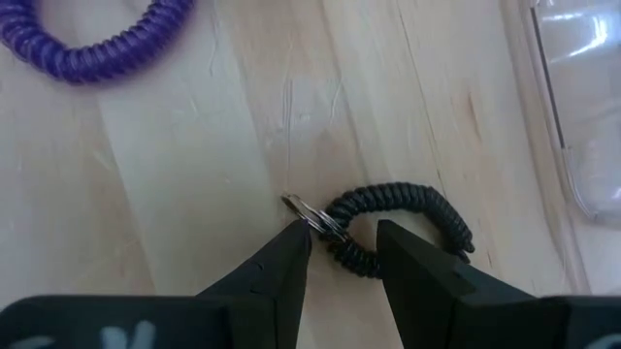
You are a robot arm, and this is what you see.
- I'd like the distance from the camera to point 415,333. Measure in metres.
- ~0.076 m
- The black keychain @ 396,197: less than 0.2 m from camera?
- yes
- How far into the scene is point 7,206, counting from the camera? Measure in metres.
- ~0.087 m
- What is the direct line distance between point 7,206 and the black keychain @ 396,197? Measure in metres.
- ~0.117 m
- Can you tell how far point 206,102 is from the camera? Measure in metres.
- ~0.100 m
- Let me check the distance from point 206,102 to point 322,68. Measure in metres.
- ~0.041 m
